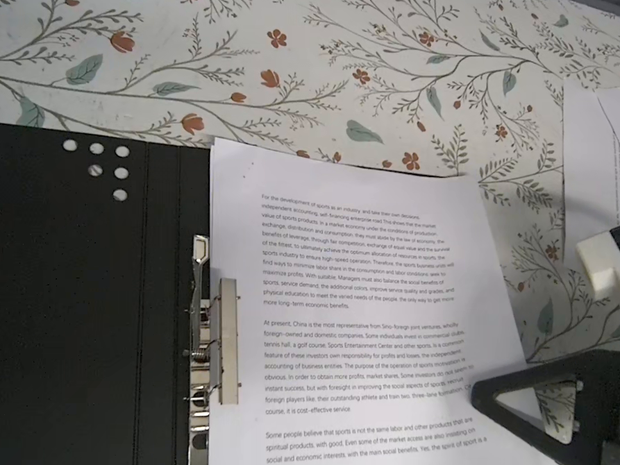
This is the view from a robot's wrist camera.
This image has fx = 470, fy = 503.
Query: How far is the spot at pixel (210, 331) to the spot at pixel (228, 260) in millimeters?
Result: 46
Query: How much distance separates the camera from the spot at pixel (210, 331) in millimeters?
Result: 278
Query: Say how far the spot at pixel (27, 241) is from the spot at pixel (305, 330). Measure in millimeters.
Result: 169
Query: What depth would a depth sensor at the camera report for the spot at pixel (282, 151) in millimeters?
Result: 356
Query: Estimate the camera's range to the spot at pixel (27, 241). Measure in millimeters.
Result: 278
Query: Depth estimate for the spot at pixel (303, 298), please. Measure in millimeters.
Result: 308
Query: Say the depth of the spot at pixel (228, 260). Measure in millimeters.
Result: 302
